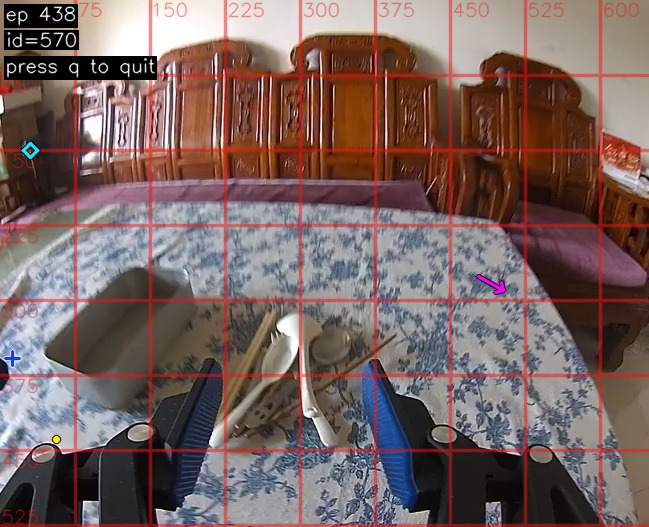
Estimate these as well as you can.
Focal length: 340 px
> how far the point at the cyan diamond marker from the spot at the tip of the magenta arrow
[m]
2.130
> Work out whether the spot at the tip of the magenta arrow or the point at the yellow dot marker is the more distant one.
spot at the tip of the magenta arrow
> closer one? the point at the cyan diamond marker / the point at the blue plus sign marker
point at the blue plus sign marker
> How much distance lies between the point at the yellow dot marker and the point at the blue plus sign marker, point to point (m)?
0.200
